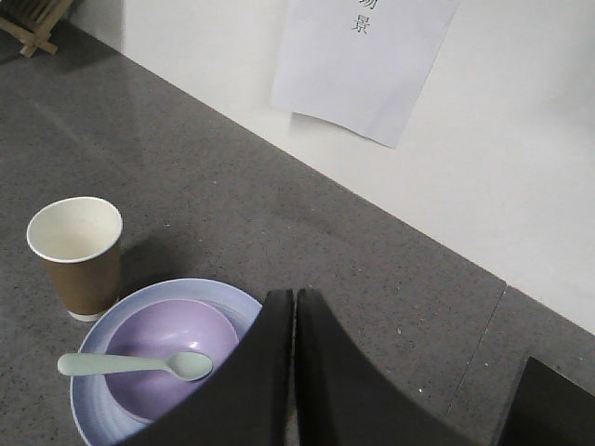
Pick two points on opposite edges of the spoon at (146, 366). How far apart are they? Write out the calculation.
Real size ≈ 15.9 cm
Edges: (58, 366), (212, 366)
Size in the image = 212 - 58 = 154 px
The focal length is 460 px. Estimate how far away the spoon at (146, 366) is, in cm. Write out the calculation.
Distance from the camera = focal length · real size / size in the image = 460 · 15.9 / 154 = 47.5 cm
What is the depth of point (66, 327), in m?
0.512
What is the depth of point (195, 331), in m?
0.513
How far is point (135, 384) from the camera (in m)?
0.465
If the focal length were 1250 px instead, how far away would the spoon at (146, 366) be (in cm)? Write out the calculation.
Distance from the camera = focal length · real size / size in the image = 1250 · 15.9 / 154 = 129.1 cm
